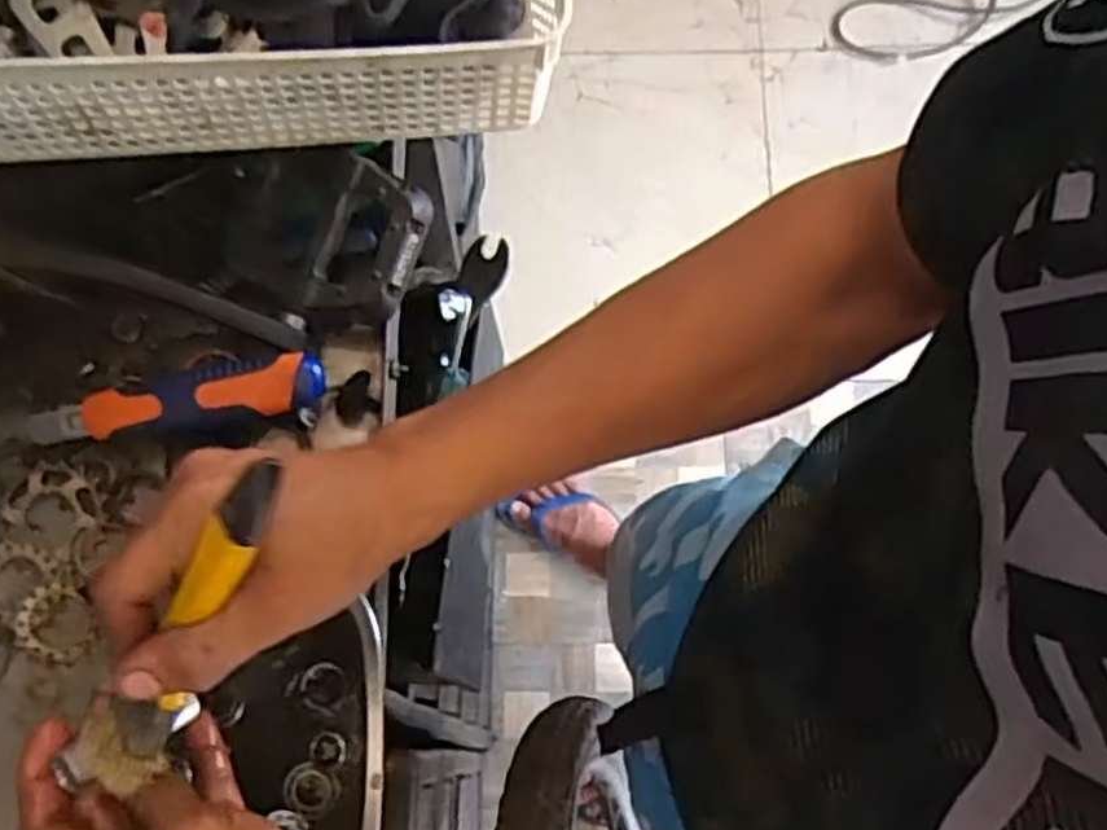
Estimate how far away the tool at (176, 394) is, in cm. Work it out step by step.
Opposite edges: (25, 433), (325, 376)
Actual size across the line of sight ≈ 18.2 cm
Size in pixels = √((325 − 25)² + (433 − 376)²) = 305 px
Focal length ≈ 950 px
Depth = focal length × actual size ÷ size in pixels = 950 × 18.2 ÷ 305 = 56.7 cm
